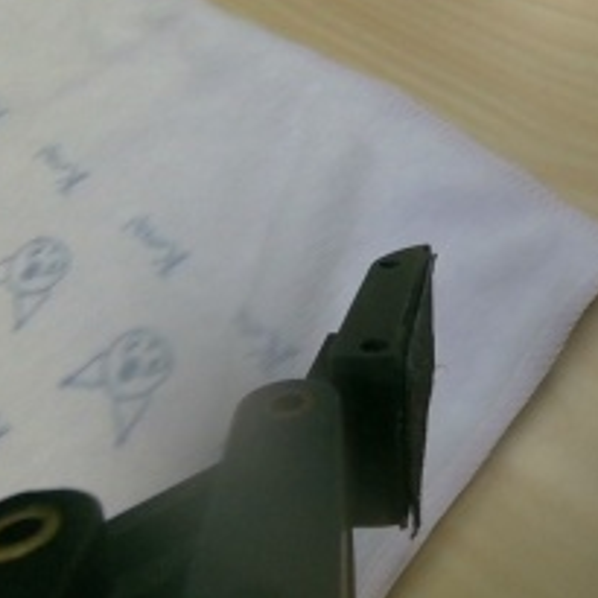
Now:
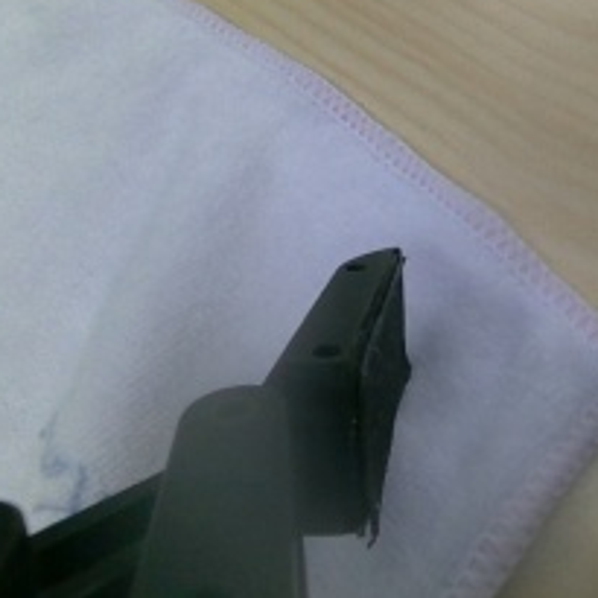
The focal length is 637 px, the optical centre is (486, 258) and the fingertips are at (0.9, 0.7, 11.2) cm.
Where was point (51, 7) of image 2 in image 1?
[198, 53]
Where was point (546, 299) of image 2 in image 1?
[565, 223]
